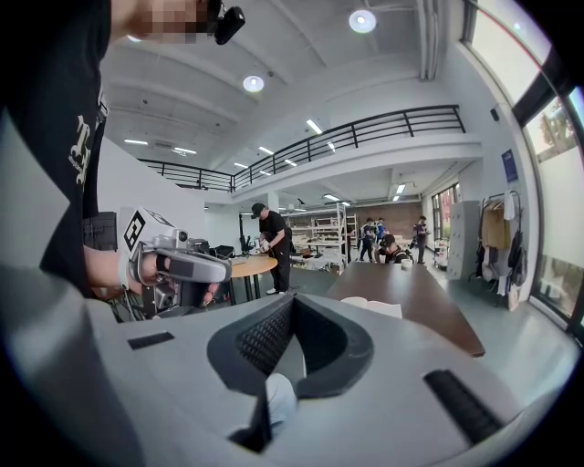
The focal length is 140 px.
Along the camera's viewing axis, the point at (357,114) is 2.78 meters out.
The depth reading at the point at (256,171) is 5.13 meters.
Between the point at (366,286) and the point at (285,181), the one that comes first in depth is the point at (366,286).
